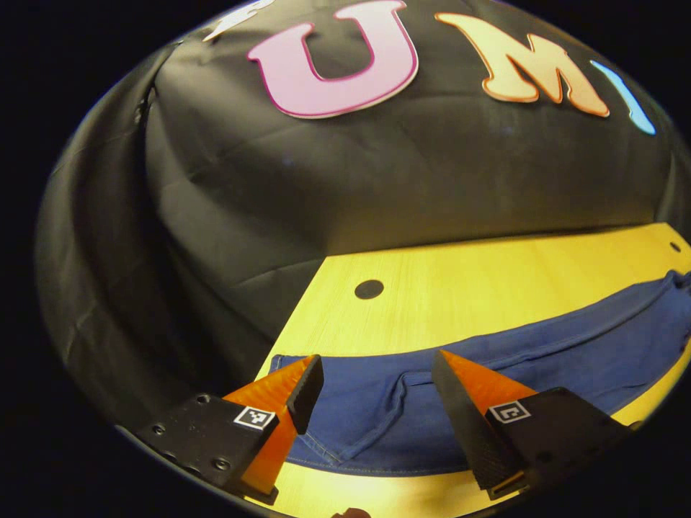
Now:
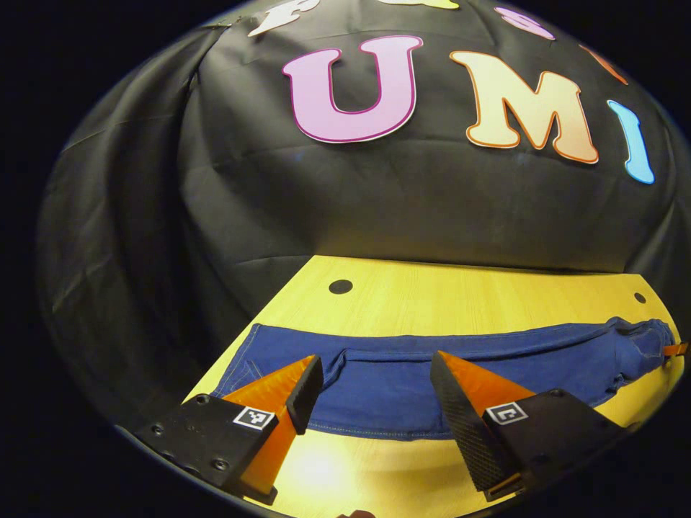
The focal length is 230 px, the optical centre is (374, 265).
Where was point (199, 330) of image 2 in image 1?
[215, 363]
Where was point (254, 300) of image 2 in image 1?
[269, 321]
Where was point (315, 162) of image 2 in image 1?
[308, 144]
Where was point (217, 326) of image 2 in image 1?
[234, 353]
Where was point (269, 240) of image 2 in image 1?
[271, 248]
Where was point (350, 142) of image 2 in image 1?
[348, 111]
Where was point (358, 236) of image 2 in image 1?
[377, 225]
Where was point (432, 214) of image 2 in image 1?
[462, 183]
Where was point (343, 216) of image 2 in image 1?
[354, 203]
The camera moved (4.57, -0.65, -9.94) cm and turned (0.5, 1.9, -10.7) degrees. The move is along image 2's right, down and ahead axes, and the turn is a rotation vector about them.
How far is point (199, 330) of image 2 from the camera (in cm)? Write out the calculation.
Match in image 1: (215, 363)
Lens distortion: too large to triangulate
Estimated depth: about 62.2 cm
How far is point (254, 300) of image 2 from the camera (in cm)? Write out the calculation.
Match in image 1: (269, 321)
Lens distortion: too large to triangulate
Estimated depth: about 71.6 cm
